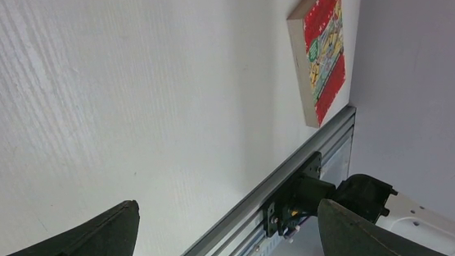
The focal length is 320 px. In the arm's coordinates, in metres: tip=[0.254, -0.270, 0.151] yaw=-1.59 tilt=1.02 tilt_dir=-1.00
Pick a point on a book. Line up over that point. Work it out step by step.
Book: at (314, 22)
Spot straight below the gripper: (74, 152)
Gap right in the picture ≈ 0.341 m
Gap up in the picture ≈ 0.096 m
Picture right, in the arm's axes = (cos(yaw), sin(yaw)) = (cos(-1.59), sin(-1.59)) = (-0.019, -1.000)
Picture up, in the arm's axes = (-sin(yaw), cos(yaw)) = (1.000, -0.019)
Move = gap right · picture right + gap up · picture up = 0.341 · (-0.019, -1.000) + 0.096 · (1.000, -0.019) = (0.090, -0.343) m
Goal = tip + move = (0.254, -0.270) + (0.090, -0.343) = (0.344, -0.613) m
Distance to move = √(0.090² + (-0.343)²) = 0.355 m
Lined up to begin with (within 0.02 m)? 0.355 ≥ 0.02, so no
